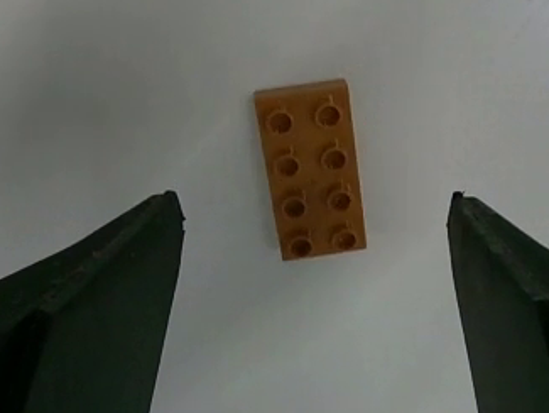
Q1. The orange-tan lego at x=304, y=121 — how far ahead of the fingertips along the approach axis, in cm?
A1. approx. 6 centimetres

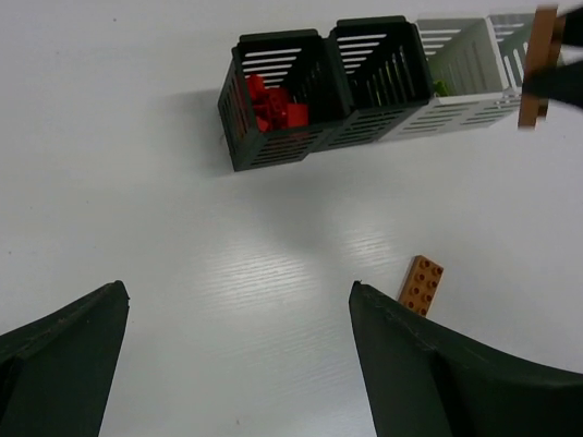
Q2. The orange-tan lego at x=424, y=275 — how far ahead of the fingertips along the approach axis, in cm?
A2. approx. 18 centimetres

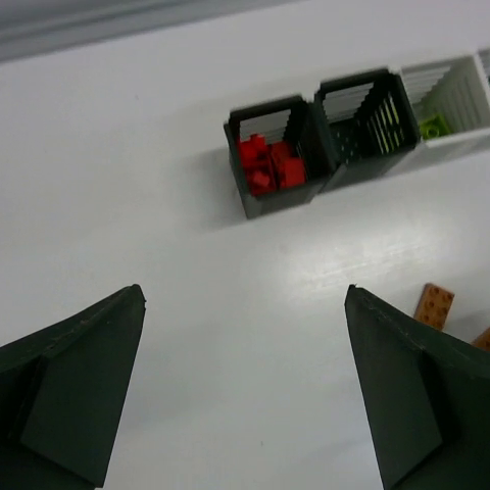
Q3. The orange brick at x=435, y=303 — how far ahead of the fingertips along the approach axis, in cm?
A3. approx. 15 centimetres

